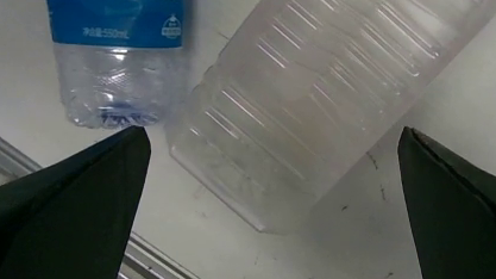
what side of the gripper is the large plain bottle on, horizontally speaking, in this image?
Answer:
Right
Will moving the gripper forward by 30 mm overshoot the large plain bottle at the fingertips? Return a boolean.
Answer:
False
